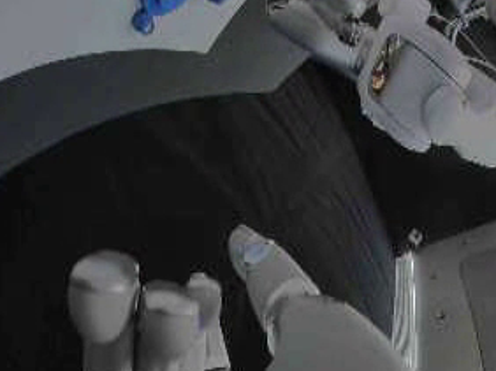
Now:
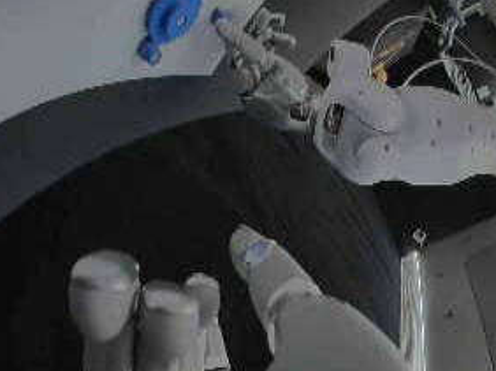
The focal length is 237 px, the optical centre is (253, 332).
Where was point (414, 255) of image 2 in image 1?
[409, 256]
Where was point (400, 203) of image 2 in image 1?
[398, 202]
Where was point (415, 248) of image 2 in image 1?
[411, 249]
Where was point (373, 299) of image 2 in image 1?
[369, 300]
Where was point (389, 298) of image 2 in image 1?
[383, 297]
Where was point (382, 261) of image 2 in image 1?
[378, 261]
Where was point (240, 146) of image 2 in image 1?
[237, 135]
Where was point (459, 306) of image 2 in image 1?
[453, 310]
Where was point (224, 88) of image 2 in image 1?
[220, 69]
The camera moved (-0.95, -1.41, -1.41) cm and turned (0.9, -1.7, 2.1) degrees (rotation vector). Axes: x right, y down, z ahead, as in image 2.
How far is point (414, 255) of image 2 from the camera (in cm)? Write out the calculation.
Same point in image 1: (409, 256)
Lens distortion: too large to triangulate
Depth ≈ 237.8 cm
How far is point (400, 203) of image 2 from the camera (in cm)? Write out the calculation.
Same point in image 1: (398, 202)
Lens distortion: too large to triangulate
Depth ≈ 224.7 cm
